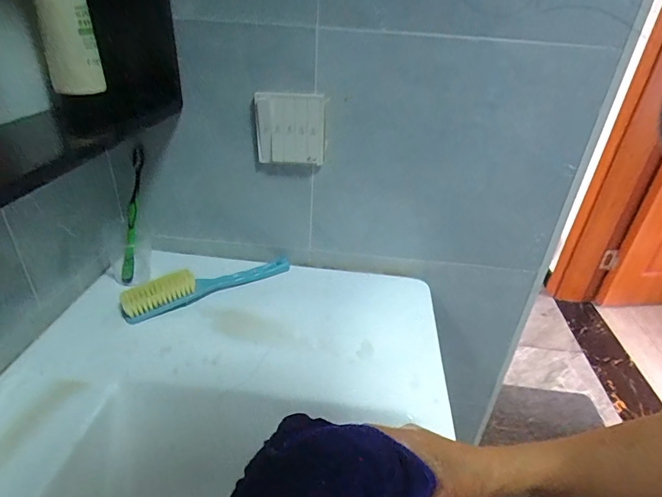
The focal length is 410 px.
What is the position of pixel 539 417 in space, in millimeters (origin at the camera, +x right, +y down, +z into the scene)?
(720, 582, 1427)

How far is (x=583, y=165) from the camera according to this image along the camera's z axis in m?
0.533

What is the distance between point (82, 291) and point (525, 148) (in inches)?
24.10

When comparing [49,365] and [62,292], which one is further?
[62,292]

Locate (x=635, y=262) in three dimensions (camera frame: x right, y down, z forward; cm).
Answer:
(132.8, 6.2, 180.5)

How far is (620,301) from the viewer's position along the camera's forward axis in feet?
6.241

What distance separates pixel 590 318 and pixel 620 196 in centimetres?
55.0

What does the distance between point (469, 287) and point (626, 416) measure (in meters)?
1.298

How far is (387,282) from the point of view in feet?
2.013

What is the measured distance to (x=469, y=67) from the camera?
1.548ft

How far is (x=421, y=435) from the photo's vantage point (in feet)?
1.117

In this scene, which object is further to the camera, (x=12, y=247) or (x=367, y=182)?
(x=367, y=182)

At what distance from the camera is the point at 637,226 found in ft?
5.672

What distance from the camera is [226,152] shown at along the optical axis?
61.0 cm

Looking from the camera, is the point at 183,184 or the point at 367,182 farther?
the point at 183,184

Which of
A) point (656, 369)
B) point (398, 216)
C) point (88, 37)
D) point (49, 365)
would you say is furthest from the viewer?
point (656, 369)

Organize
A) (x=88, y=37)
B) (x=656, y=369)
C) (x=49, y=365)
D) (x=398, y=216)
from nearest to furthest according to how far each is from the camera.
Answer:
(x=88, y=37) → (x=49, y=365) → (x=398, y=216) → (x=656, y=369)

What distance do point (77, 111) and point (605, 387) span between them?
1.814 metres

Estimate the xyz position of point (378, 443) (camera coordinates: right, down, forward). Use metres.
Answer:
(0.036, 0.149, 0.318)

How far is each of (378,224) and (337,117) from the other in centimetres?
16.1

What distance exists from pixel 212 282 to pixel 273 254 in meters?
0.104

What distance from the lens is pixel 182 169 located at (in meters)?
0.607

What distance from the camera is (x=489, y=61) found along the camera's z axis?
0.471m
